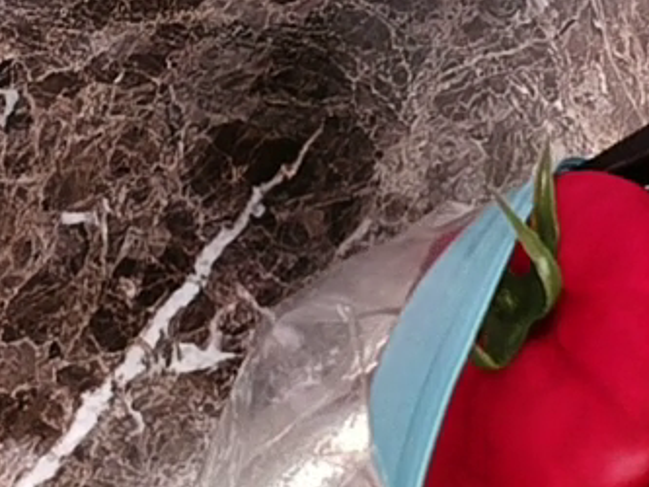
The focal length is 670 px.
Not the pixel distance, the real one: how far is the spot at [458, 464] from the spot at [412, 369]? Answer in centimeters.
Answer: I'd say 2.7 centimeters.
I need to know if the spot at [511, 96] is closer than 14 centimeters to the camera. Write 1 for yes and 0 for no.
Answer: 0
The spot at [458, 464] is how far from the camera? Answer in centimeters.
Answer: Close to 10.9 centimeters.
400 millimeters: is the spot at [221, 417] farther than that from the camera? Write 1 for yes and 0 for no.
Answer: 0
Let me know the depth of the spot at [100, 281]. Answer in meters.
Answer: Roughly 0.190 meters.
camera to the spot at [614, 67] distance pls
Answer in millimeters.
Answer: 301 millimeters.
